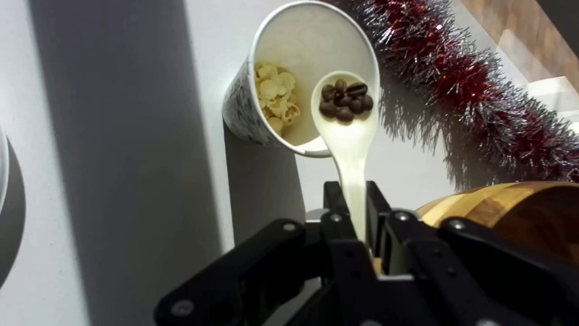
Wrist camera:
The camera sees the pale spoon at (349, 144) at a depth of 6.6 inches.
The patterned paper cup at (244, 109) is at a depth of 8.0 inches.
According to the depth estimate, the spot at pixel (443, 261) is 3.7 inches from the camera.
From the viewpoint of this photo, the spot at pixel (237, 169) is 11.1 inches away.
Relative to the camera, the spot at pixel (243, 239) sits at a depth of 11.2 inches.
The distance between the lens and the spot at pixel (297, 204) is 12.1 inches.
